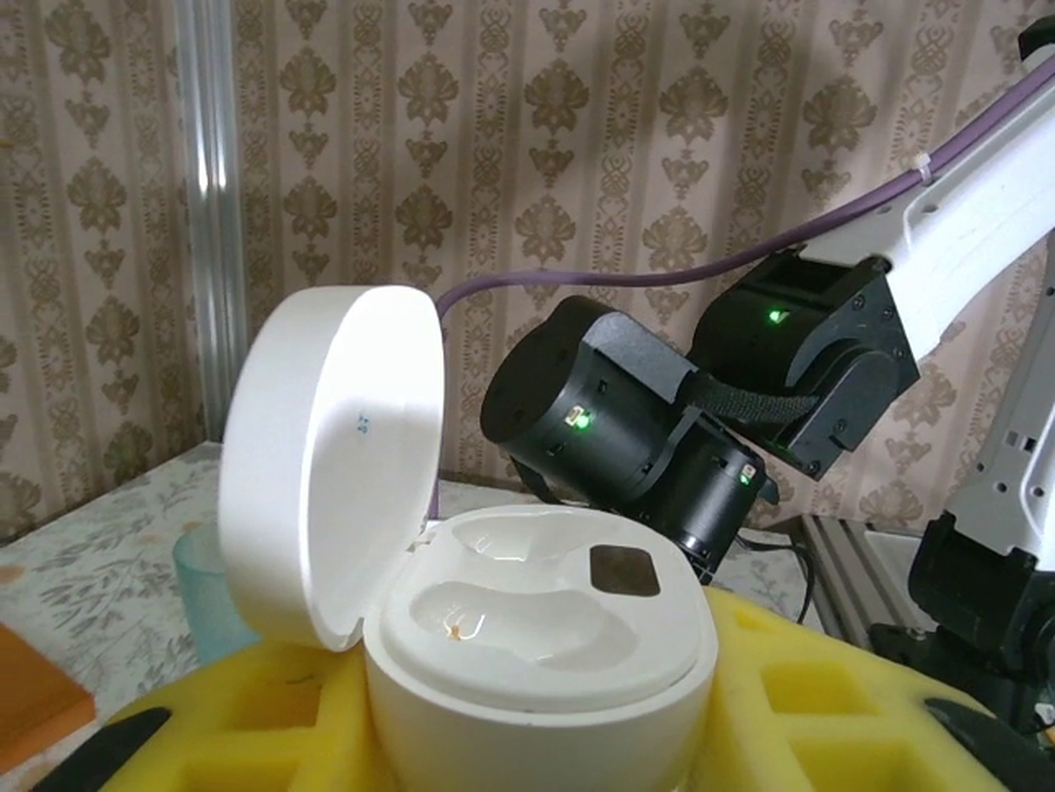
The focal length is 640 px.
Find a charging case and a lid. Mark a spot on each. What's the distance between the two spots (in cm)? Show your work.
Charging case: at (539, 642), depth ≈ 6.5 cm
Lid: at (342, 485), depth ≈ 7.8 cm
Difference in the image plane ≈ 2.8 cm
Depth difference = 7.8 - 6.5 = 1.3 cm
Total distance = sqrt(difference in the image plane^2 + depth difference^2) = sqrt(2.8^2 + 1.3^2) = 3.1 cm
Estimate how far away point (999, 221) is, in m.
0.278
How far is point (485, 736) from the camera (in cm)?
5.5
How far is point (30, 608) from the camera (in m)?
0.483
